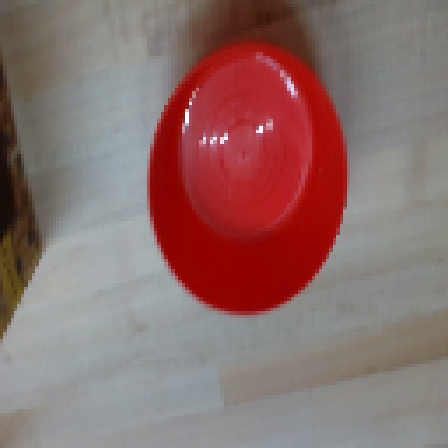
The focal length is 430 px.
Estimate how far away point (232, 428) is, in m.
0.356
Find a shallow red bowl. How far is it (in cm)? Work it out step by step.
Location: (246, 169)
Opposite edges: (152, 178), (344, 178)
Size in the image = 344 - 152 = 192 px
Physical size: about 11.3 cm
Distance = focal length * physical size / size in the image = 430 * 11.3 / 192 = 25.3 cm
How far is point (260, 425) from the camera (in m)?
0.355
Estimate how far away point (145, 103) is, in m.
0.263
